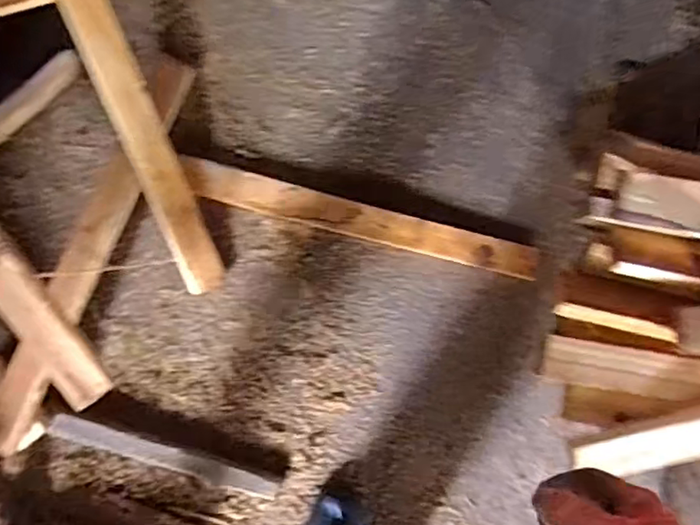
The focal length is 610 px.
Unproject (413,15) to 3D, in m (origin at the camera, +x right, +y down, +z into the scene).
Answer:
(0.083, -0.322, 0.799)

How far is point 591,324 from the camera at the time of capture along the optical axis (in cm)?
57.3

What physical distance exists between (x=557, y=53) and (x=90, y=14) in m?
0.577

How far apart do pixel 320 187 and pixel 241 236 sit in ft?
0.393

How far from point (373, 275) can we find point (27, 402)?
0.426 metres

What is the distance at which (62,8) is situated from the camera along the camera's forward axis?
2.174ft

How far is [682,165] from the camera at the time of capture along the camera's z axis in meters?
0.522

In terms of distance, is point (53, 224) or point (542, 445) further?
point (542, 445)

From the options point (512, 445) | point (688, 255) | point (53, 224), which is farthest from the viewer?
point (512, 445)

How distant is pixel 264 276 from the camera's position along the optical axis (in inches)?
30.68

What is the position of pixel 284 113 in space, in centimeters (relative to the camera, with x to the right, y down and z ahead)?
(-8.3, -19.0, 78.1)

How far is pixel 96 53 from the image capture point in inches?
26.58

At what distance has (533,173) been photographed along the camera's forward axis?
0.832m

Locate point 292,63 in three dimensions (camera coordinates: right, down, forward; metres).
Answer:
(-0.072, -0.251, 0.771)

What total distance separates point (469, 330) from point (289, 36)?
1.448ft

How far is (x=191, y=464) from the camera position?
2.522 feet

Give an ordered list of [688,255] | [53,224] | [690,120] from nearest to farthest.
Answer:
[688,255], [690,120], [53,224]

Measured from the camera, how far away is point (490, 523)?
833mm

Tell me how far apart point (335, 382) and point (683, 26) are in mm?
698

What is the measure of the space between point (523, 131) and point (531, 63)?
0.288 feet

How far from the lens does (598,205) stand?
20.92 inches

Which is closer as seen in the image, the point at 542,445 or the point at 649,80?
the point at 649,80
